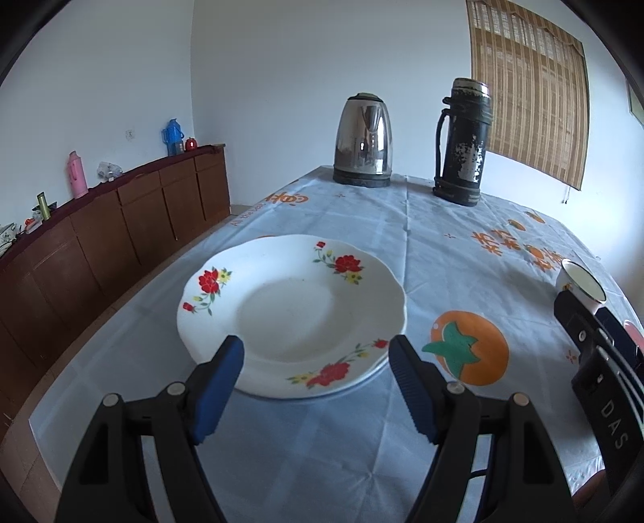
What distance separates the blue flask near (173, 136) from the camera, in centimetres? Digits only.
179.9

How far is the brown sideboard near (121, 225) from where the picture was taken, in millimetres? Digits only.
1320

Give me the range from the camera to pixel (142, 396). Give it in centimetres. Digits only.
14.5

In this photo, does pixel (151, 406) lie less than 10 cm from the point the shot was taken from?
Yes

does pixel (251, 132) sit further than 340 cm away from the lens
No

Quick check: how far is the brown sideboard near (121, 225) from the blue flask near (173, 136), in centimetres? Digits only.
109.5

